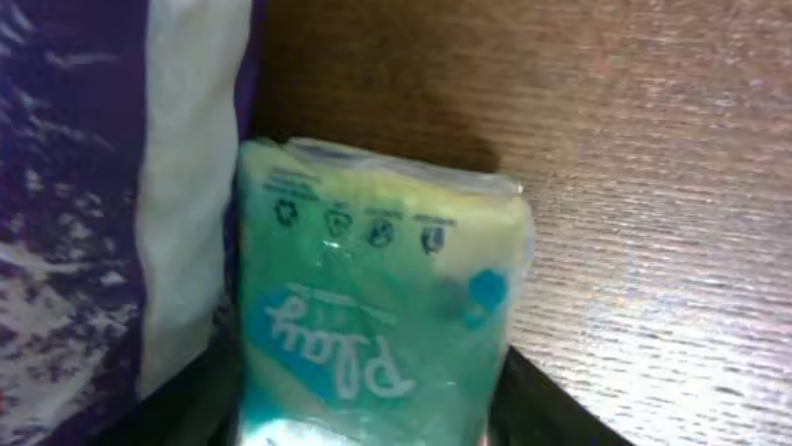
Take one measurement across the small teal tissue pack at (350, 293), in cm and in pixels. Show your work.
True size ≈ 4.8 cm
Edges: (239, 290), (513, 299)
Size in the image = √((513 - 239)² + (299 - 290)²) = 274 px
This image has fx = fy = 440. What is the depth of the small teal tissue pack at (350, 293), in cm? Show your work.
Depth = focal length · true size / size in the image = 440 · 4.8 / 274 = 7.7 cm
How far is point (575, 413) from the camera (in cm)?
6.3
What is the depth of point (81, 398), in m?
0.06
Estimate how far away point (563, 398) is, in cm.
6.7
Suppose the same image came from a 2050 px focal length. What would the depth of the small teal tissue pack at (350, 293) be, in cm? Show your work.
Depth = focal length · true size / size in the image = 2050 · 4.8 / 274 = 35.9 cm
